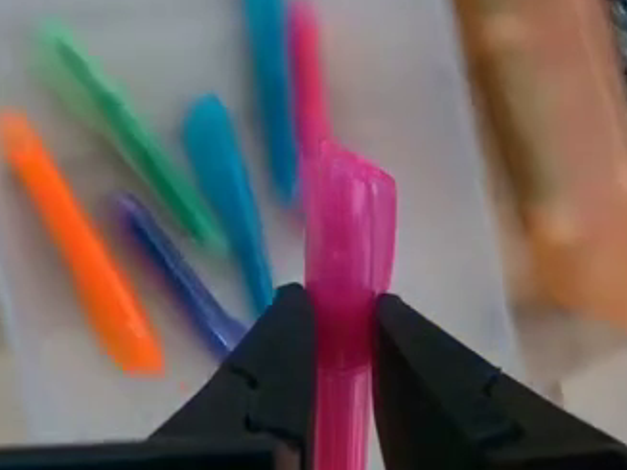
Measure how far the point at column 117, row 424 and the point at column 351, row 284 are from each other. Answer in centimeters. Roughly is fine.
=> 13 centimeters
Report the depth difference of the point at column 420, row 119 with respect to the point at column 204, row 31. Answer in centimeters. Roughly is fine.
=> 4 centimeters
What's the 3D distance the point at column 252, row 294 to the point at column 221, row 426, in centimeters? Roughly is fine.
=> 15 centimeters
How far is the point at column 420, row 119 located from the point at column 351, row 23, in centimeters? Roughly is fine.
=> 5 centimeters
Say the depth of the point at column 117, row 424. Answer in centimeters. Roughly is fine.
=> 20 centimeters
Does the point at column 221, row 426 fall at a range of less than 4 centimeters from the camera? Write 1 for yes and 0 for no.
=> 0
